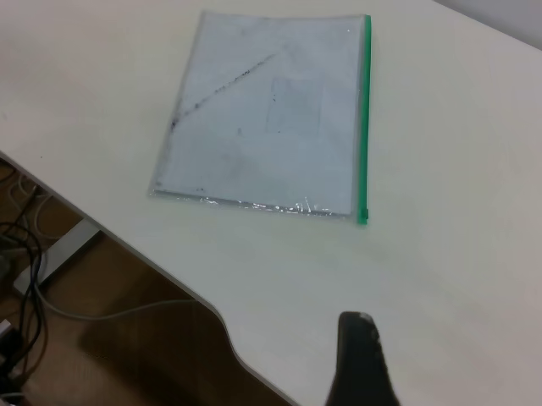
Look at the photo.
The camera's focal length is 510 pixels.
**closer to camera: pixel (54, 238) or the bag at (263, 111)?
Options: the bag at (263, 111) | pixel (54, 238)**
the bag at (263, 111)

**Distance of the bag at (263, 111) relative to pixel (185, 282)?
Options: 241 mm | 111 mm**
241 mm

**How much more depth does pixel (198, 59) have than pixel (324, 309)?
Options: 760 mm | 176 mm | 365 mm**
176 mm

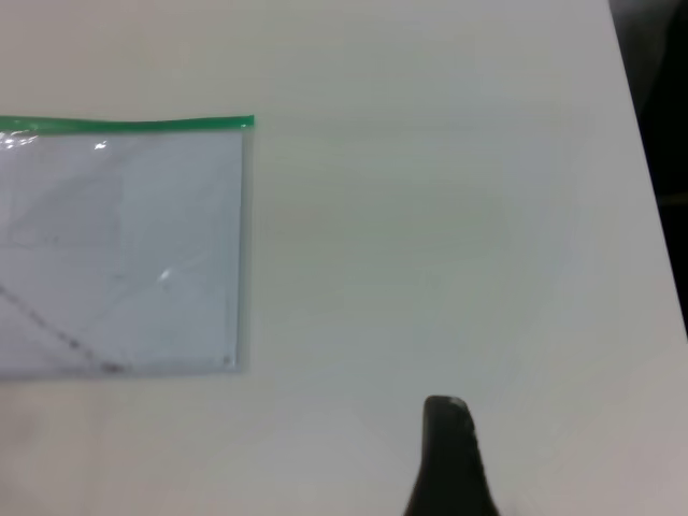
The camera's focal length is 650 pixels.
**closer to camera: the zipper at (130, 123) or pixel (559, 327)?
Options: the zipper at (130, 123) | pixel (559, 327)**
pixel (559, 327)

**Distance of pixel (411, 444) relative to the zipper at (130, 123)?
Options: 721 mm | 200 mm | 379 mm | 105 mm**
379 mm

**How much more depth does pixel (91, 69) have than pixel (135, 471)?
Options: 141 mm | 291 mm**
141 mm

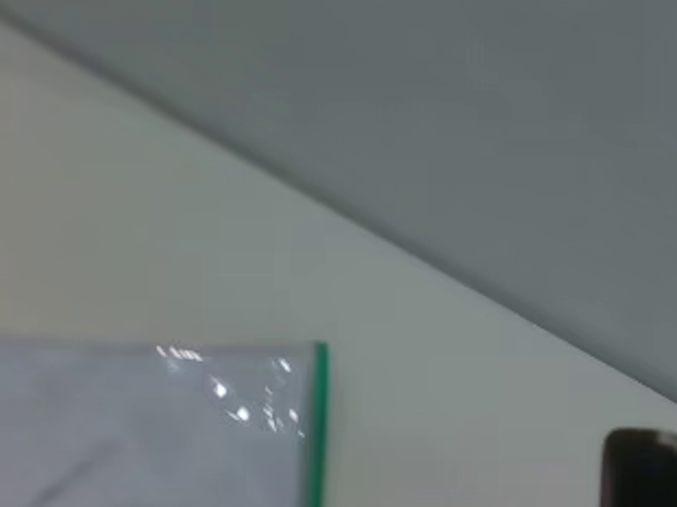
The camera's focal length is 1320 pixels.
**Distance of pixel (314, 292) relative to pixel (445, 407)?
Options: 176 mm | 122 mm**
122 mm

